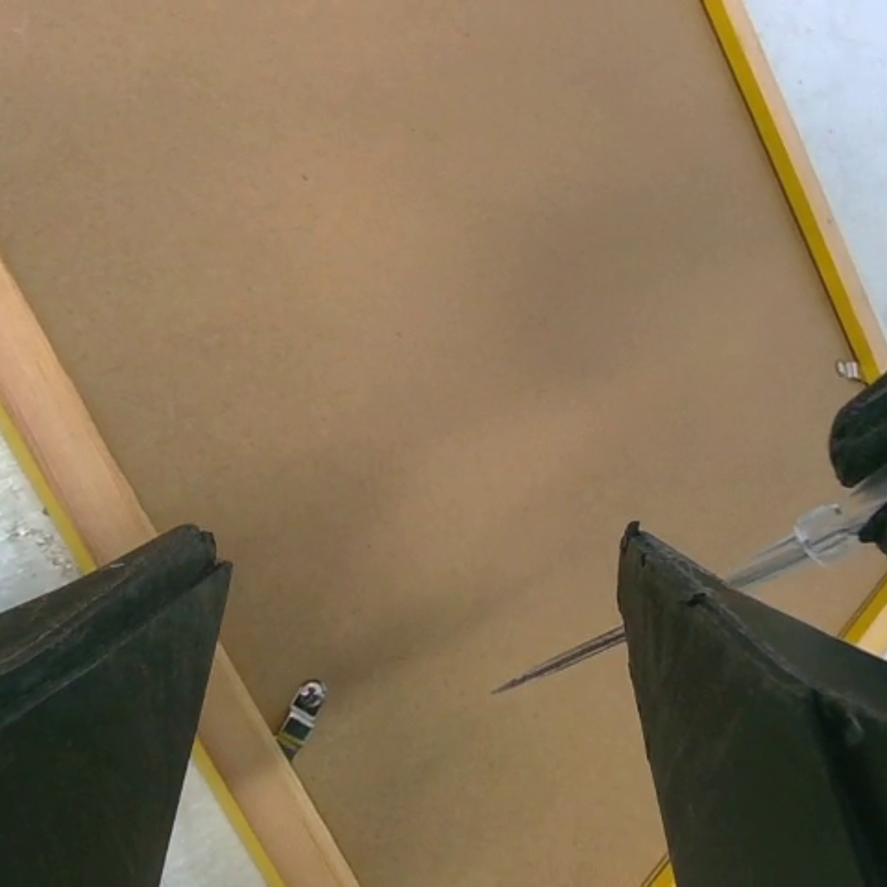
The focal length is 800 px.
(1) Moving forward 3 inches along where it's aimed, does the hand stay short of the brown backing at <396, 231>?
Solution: yes
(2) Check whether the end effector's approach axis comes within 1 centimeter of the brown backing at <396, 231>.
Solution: no
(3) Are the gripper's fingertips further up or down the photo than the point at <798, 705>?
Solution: up
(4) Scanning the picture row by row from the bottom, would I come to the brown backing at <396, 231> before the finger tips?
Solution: no
